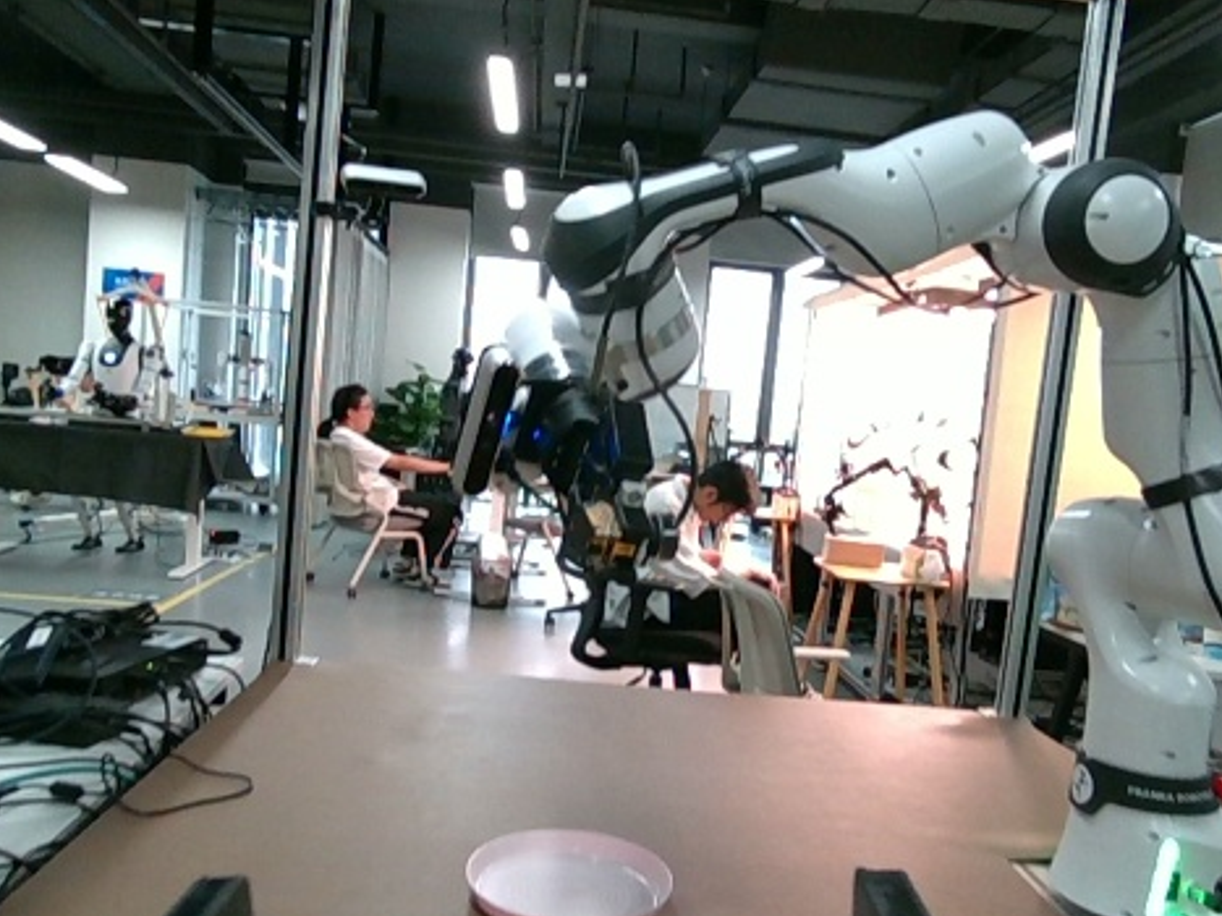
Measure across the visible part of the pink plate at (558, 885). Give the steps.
True size ≈ 18.0 cm
Opposite edges: (469, 885), (671, 885)
Size in pixels = 671 - 469 = 202 px
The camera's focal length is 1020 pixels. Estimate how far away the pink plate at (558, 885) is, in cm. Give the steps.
Distance = focal length · true size / size in pixels = 1020 · 18.0 / 202 = 90.9 cm
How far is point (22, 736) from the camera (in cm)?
115.3
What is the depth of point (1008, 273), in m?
0.939
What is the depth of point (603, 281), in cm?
82.4
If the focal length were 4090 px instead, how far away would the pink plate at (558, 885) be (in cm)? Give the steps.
Distance = focal length · true size / size in pixels = 4090 · 18.0 / 202 = 364.5 cm
